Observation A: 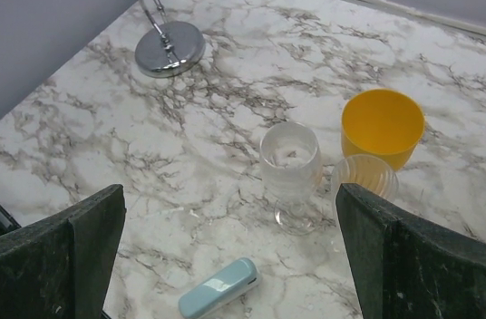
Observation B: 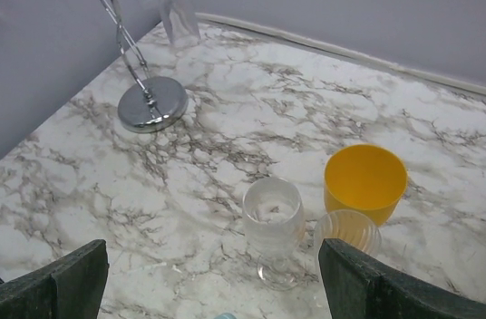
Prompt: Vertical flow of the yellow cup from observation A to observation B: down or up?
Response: down

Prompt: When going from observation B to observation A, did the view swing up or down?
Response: down

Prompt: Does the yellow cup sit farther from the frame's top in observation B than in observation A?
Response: yes

